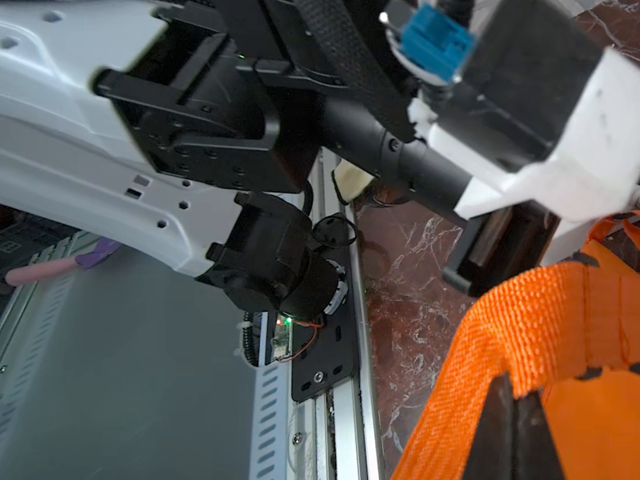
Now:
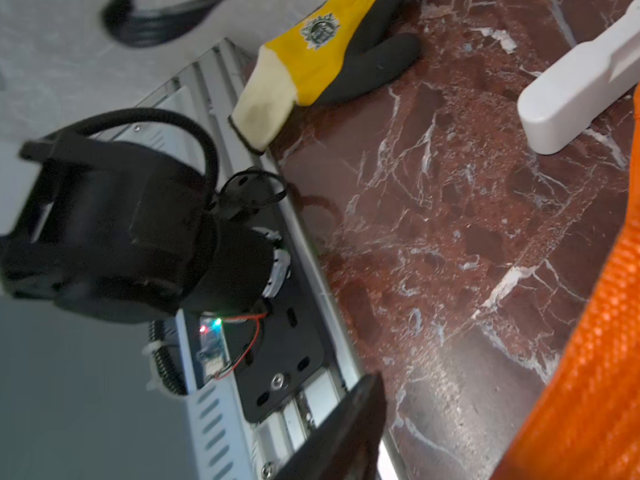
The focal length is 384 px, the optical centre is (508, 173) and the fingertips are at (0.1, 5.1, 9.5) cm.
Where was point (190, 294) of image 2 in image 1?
[286, 299]
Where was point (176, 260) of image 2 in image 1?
[291, 275]
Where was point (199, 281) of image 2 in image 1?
[293, 291]
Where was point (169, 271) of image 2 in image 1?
[287, 281]
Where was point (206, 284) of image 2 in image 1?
[295, 294]
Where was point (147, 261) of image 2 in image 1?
[280, 272]
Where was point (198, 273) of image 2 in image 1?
[294, 285]
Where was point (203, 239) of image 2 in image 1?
[304, 264]
